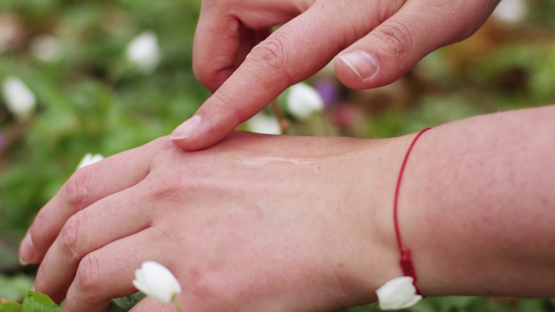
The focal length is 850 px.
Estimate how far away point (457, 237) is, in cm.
29.2
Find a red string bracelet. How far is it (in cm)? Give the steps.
Position in the image: (402, 249)
Endpoints: (416, 293), (419, 131)
Apparent span = √((419 − 416)² + (293 − 131)²) = 162 px
True span ≈ 5.7 cm
Depth = focal length × true span / apparent span = 850 × 5.7 / 162 = 29.9 cm
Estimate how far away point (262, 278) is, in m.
0.31
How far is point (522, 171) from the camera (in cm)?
28.5
